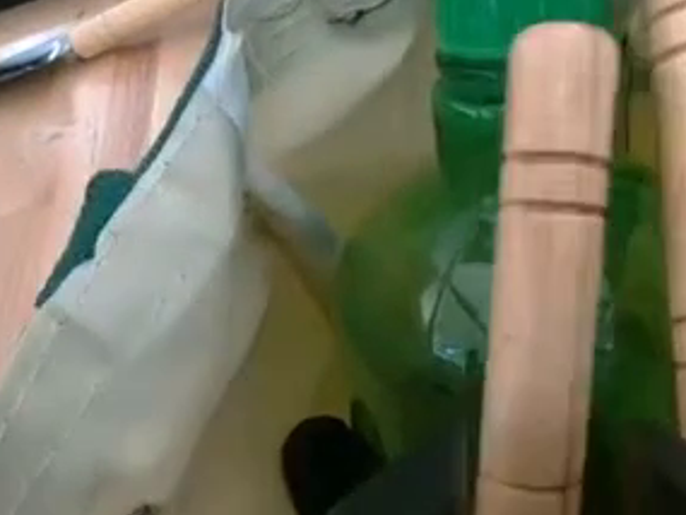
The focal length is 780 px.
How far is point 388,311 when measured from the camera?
0.149 meters

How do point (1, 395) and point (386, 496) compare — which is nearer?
point (386, 496)

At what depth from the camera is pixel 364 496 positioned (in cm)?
7.9

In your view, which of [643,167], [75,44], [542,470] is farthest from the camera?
[75,44]

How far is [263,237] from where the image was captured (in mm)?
151

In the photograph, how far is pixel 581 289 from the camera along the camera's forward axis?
0.342 feet

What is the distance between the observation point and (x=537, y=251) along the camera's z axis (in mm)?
106

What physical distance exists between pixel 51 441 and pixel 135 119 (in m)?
0.309

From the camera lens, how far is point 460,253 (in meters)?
0.139

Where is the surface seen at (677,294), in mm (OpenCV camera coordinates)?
(50, 5, 110)

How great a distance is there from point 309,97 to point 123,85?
0.290 metres

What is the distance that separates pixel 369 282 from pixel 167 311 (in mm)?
45

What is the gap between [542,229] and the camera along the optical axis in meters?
0.106

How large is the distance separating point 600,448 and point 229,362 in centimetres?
6.3

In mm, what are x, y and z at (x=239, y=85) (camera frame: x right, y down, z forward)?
(-17, -29, 141)

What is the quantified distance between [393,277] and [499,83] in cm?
4.3

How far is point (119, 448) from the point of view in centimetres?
11.4

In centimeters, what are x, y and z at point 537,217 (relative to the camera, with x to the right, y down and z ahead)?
(2.7, -0.6, 10.6)

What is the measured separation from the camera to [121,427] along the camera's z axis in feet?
0.377

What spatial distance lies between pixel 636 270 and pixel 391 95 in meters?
0.061

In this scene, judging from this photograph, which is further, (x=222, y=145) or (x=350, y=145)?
(x=350, y=145)

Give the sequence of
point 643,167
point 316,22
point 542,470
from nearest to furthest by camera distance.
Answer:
point 542,470 → point 643,167 → point 316,22

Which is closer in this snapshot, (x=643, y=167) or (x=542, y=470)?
(x=542, y=470)
